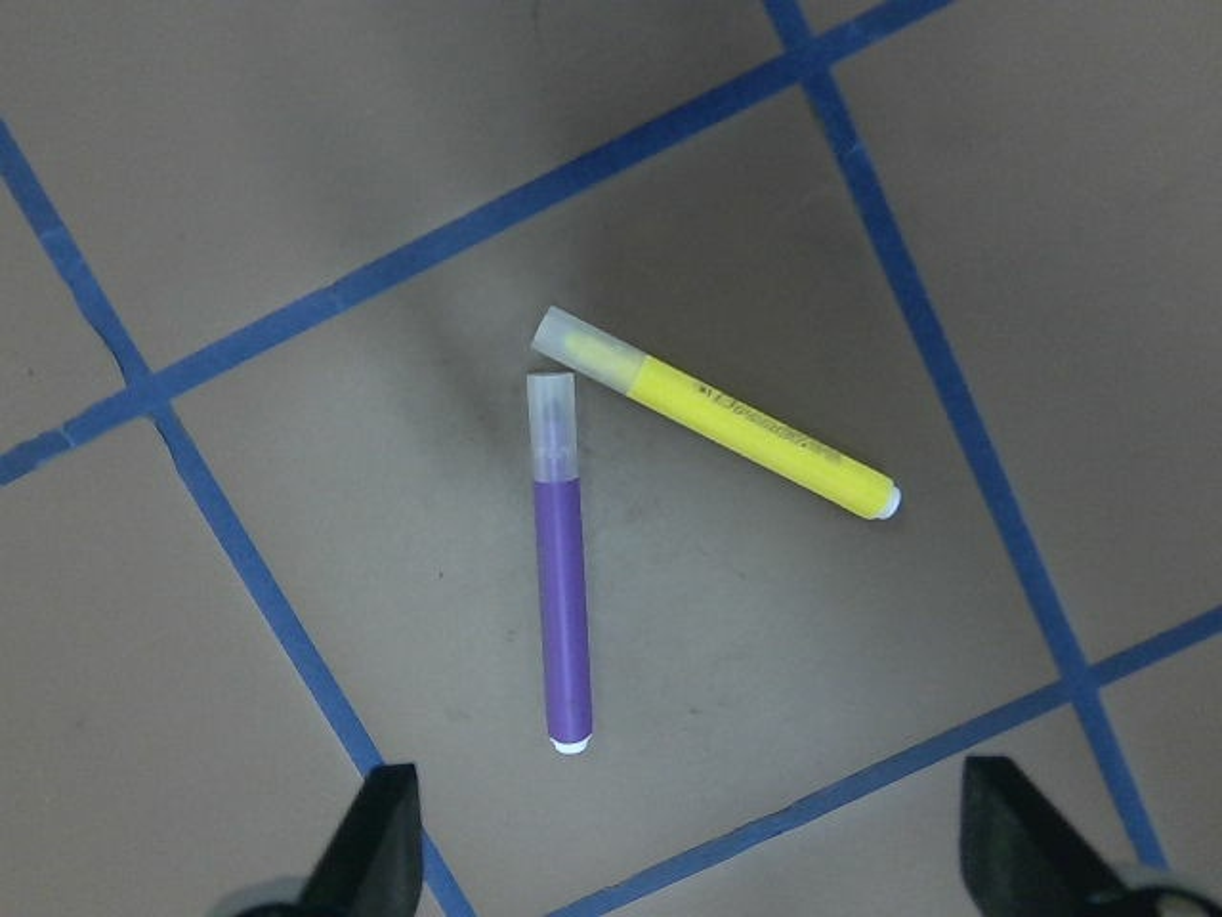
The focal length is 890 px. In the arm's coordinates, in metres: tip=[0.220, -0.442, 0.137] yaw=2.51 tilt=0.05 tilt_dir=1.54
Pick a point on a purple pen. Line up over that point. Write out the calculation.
Purple pen: pixel (548, 390)
Spot straight below the gripper: (644, 564)
Gap right in the picture ≈ -0.030 m
Gap up in the picture ≈ 0.062 m
Picture right, in the arm's axes = (cos(yaw), sin(yaw)) = (cos(2.51), sin(2.51)) = (-0.807, 0.590)
Picture up, in the arm's axes = (-sin(yaw), cos(yaw)) = (-0.590, -0.807)
Move = gap right × picture right + gap up × picture up = -0.030 × (-0.807, 0.590) + 0.062 × (-0.590, -0.807) = (-0.012, -0.068) m
New position = tip + move = (0.220, -0.442) + (-0.012, -0.068) = (0.208, -0.510) m
Distance to move = √((-0.012)² + (-0.068)²) = 0.069 m
Already lined up (within 0.02 m)? 0.069 ≥ 0.02, so no
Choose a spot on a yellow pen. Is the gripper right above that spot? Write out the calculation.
Yellow pen: pixel (659, 386)
Spot straight below the gripper: (644, 564)
Gap right in the picture ≈ 0.005 m
Gap up in the picture ≈ 0.062 m
Picture right, in the arm's axes = (cos(yaw), sin(yaw)) = (cos(2.51), sin(2.51)) = (-0.807, 0.590)
Picture up, in the arm's axes = (-sin(yaw), cos(yaw)) = (-0.590, -0.807)
Move = gap right × picture right + gap up × picture up = 0.005 × (-0.807, 0.590) + 0.062 × (-0.590, -0.807) = (-0.041, -0.047) m
New position = tip + move = (0.220, -0.442) + (-0.041, -0.047) = (0.179, -0.489) m
Distance to move = √((-0.041)² + (-0.047)²) = 0.062 m
Lined up (within 0.02 m)? 0.062 ≥ 0.02, so no
